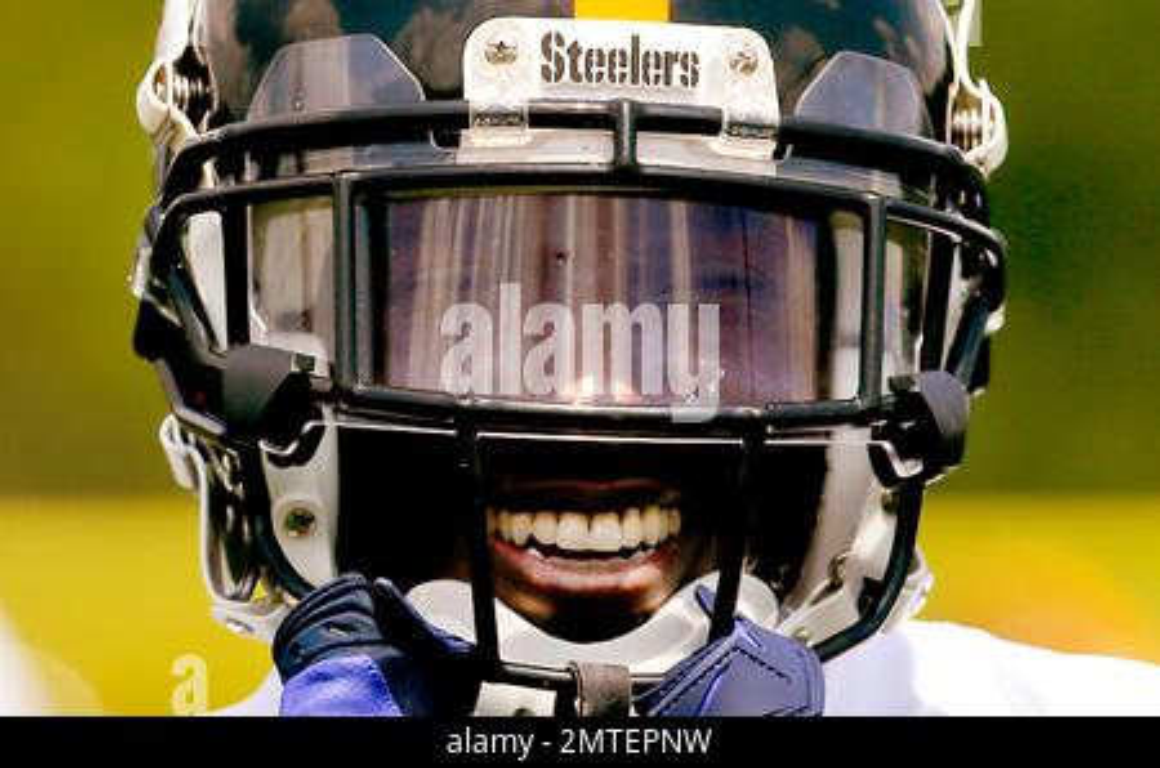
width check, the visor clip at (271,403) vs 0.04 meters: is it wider no
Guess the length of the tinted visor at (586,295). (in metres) 0.195 meters
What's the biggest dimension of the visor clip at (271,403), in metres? 0.038 meters
